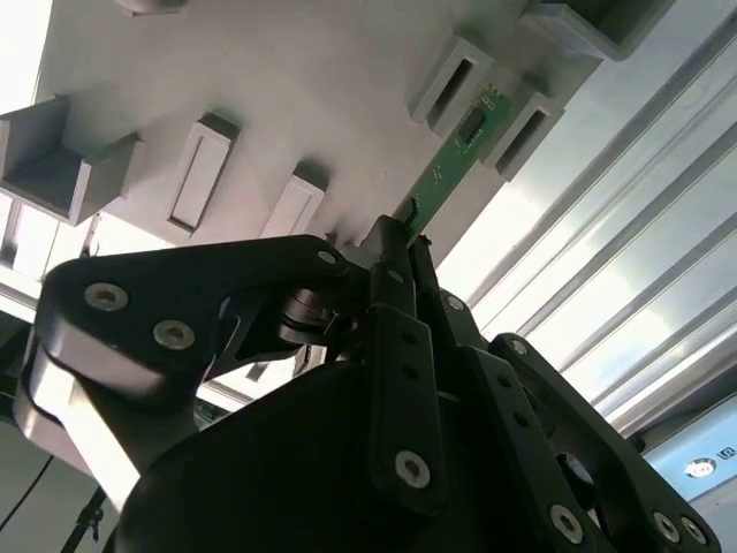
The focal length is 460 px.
How much distance lies between pixel 409,172 and pixel 95,139, point to point (inches)? Round it. Write numbers in words. six inches
How much distance lies between pixel 219,363 and pixel 486,342, point to point (inches)? Round it. Write numbers in words. three inches
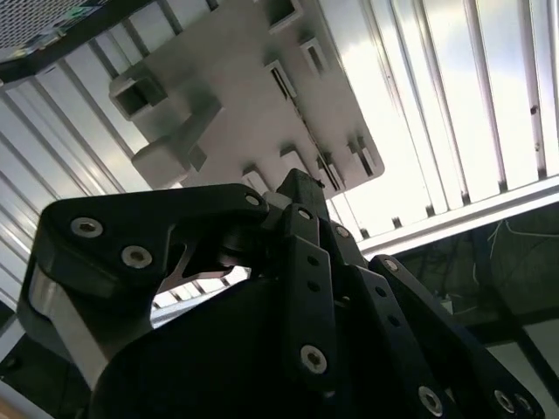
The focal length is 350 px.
How much distance lies between pixel 504,66 and pixel 507,199, point to point (inches)? Round it. Write numbers in words. six inches
How much distance lies between pixel 490,200 and pixel 346,288, point to point (inches)? Round it. Write numbers in words. fourteen inches
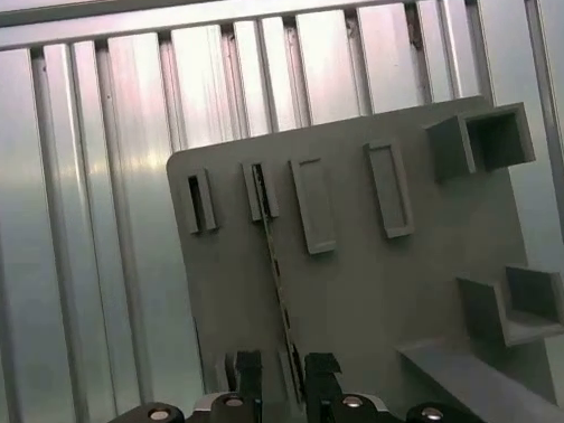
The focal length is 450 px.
How much distance lies between pixel 259,176 and pixel 250,288, point to point (inches)? Round it. Write numbers in words. three inches
How much distance lies between pixel 210,256 and pixel 222,63, point to point (inches)? Round it. Write numbers in words. five inches
